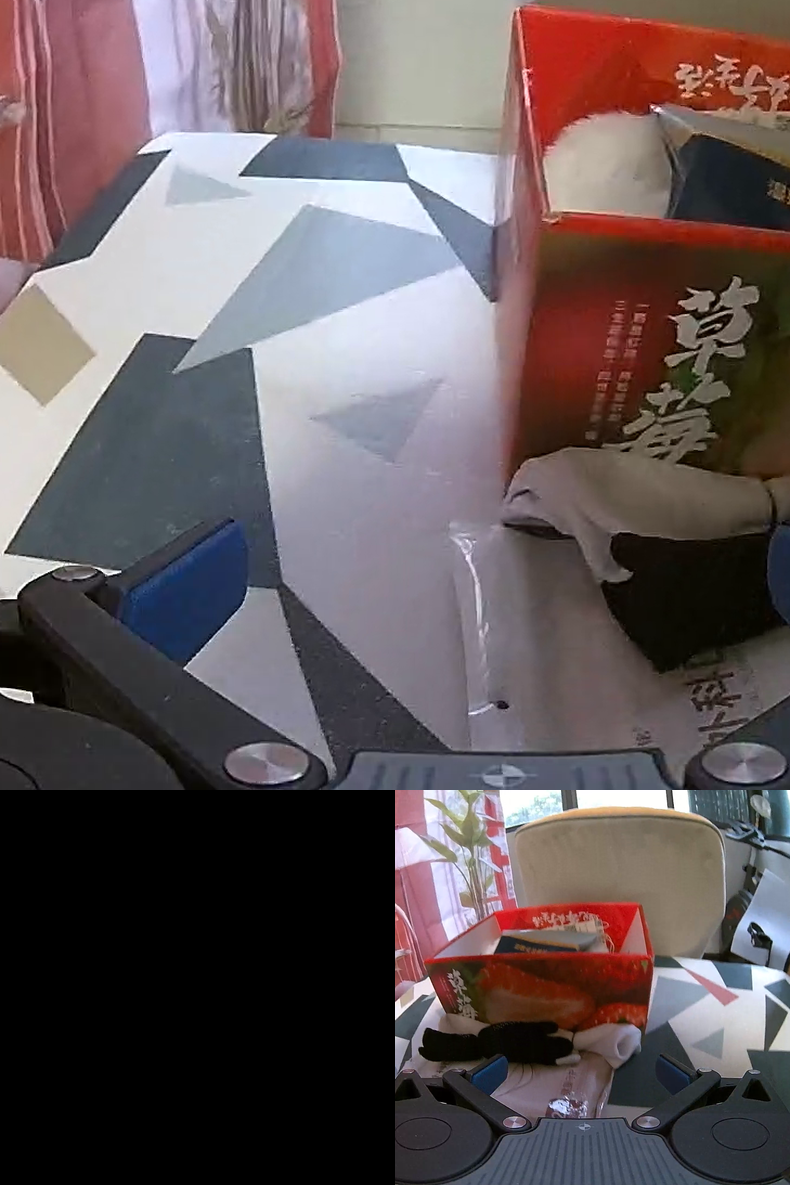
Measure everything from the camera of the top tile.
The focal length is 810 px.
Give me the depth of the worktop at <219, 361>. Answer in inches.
14.9 in.
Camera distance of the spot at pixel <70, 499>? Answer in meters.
0.316 m.
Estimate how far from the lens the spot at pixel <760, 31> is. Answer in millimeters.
419 mm.
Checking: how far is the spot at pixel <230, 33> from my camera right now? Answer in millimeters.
631 mm.
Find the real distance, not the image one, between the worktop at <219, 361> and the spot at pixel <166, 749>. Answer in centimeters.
32.0 cm.
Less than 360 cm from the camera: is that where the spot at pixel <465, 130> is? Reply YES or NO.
YES.
